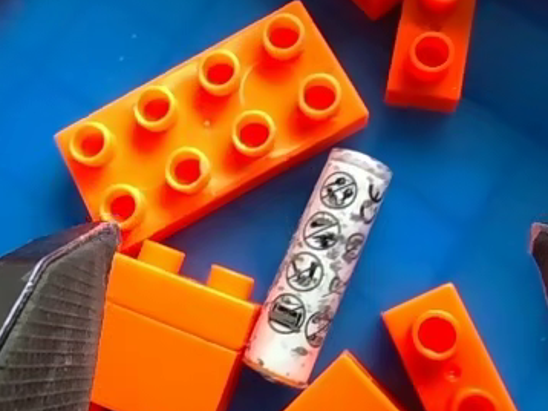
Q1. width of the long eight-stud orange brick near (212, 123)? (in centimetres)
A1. about 3.3 centimetres

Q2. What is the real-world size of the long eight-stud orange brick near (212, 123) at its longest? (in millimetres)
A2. about 64 millimetres

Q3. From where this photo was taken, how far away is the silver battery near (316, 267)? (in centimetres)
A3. about 12.2 centimetres

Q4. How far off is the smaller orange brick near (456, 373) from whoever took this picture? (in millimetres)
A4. about 117 millimetres

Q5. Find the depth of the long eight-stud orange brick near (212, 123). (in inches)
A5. about 5.3 inches

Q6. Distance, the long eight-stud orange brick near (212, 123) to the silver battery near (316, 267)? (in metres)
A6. about 0.039 metres

